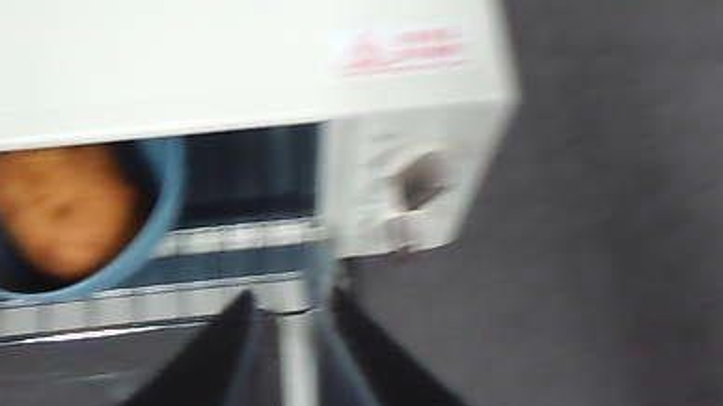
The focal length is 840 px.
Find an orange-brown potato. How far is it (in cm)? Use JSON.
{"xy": [66, 203], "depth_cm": 38.1}
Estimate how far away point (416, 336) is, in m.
0.490
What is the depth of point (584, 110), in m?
0.556
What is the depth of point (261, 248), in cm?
47.1
